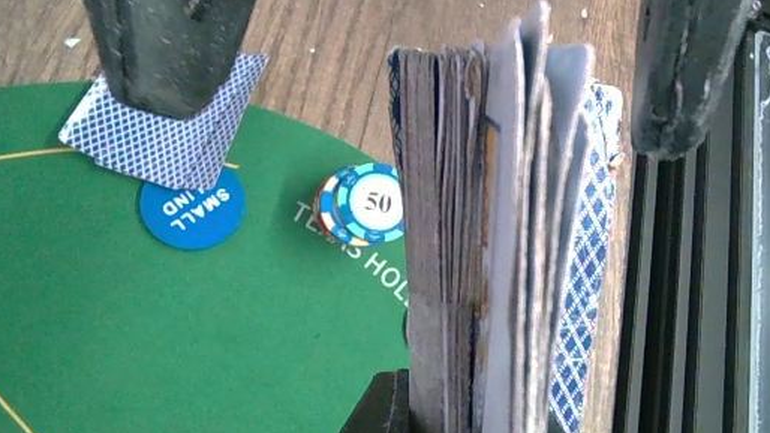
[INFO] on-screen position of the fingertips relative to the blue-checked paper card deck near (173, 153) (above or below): below
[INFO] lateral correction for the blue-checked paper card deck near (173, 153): left
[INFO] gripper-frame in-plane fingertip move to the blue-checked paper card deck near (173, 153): left: 5.5 inches and down: 1.4 inches
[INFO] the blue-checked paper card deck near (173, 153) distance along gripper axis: 8.1 inches
